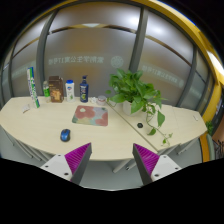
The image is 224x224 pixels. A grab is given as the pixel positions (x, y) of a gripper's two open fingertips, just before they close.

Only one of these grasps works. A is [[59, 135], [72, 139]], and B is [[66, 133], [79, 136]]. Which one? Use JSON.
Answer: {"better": "A", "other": "finger_hits_object"}

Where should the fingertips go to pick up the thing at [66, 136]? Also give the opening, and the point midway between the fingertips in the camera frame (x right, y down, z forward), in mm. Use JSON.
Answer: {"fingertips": [[60, 134], [72, 137]], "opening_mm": 85, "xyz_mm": [-275, 144, 457]}

